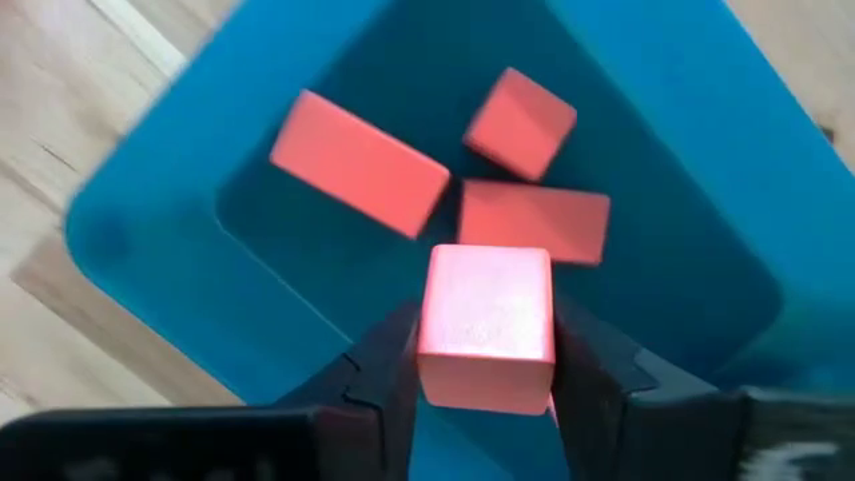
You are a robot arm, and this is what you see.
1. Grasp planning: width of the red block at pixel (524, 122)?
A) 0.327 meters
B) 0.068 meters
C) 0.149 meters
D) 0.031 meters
D
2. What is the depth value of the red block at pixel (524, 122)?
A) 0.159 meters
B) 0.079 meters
A
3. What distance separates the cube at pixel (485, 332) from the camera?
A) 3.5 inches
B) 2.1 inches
A
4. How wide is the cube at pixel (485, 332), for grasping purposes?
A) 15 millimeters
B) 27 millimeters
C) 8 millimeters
B
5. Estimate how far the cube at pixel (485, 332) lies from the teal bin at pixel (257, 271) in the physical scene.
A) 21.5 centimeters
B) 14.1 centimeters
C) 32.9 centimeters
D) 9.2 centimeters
B
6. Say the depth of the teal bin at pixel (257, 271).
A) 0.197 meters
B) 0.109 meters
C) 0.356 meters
A
